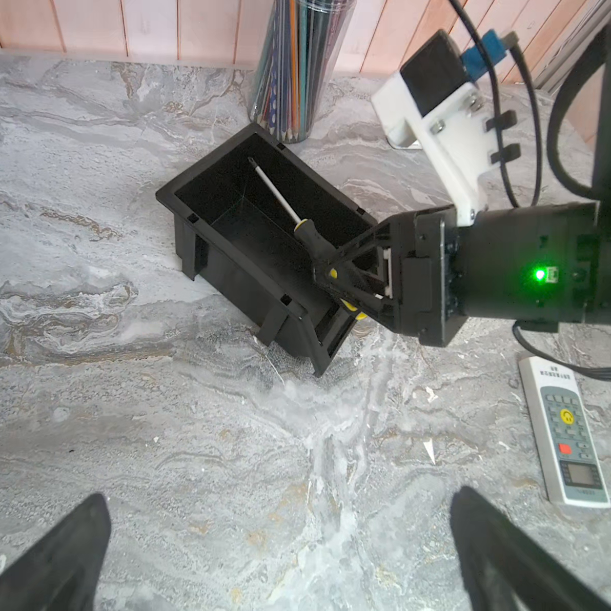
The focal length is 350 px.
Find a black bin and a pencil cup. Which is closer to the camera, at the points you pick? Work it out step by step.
Black bin: at (260, 248), depth ~ 35.4 cm
Pencil cup: at (308, 20), depth ~ 31.8 cm
Compare the depths: 31.8 < 35.4
Closer to the camera: pencil cup
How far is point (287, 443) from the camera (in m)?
0.287
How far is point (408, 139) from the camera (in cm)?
19.6
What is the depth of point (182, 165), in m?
0.374
